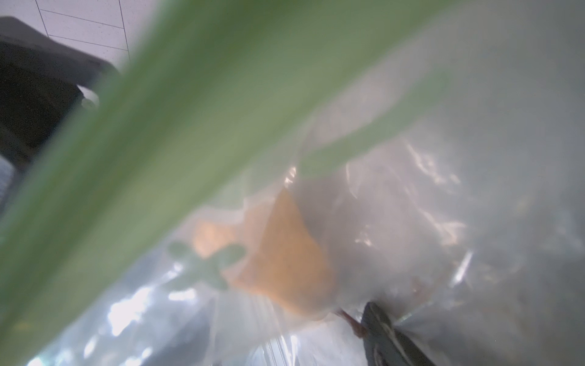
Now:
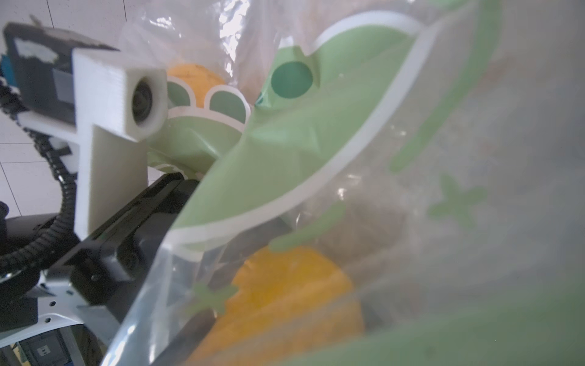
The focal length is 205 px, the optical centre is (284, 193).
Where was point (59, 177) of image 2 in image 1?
moved
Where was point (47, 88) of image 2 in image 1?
moved
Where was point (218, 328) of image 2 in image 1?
moved
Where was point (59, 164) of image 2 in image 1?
moved
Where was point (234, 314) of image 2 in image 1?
moved
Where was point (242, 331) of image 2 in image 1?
moved
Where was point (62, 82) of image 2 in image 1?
moved
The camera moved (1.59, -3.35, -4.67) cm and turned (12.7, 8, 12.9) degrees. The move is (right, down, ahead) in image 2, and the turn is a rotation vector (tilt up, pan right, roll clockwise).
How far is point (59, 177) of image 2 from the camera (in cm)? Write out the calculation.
Same point in image 1: it moved, so can't triangulate
Depth by eye ≈ 10.5 cm
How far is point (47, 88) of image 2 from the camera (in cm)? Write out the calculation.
Same point in image 1: it moved, so can't triangulate
Depth by eye ≈ 8.0 cm
